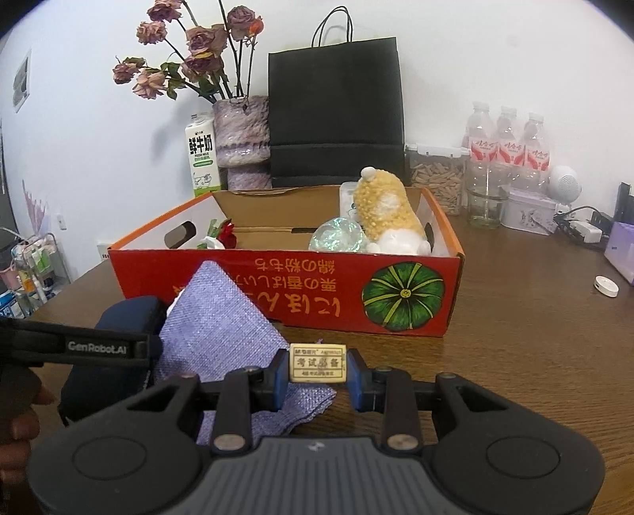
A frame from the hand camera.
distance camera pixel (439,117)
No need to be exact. About 0.50m from the camera.
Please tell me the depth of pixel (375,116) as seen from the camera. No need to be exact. Roughly 0.44m from the viewpoint.
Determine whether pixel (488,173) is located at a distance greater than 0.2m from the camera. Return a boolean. True
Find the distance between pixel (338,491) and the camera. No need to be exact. Approximately 0.04m.
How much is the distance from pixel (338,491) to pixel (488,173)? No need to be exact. Straight line: 0.55m.
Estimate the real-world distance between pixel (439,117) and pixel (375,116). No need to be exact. Looks like 0.17m.
